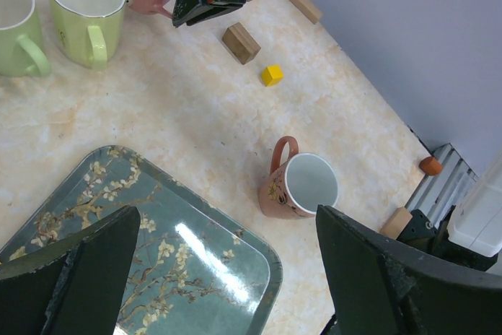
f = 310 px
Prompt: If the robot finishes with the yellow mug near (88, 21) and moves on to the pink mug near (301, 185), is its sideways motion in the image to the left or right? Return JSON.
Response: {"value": "right"}

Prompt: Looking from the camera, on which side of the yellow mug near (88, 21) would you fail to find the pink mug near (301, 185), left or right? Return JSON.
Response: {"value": "left"}

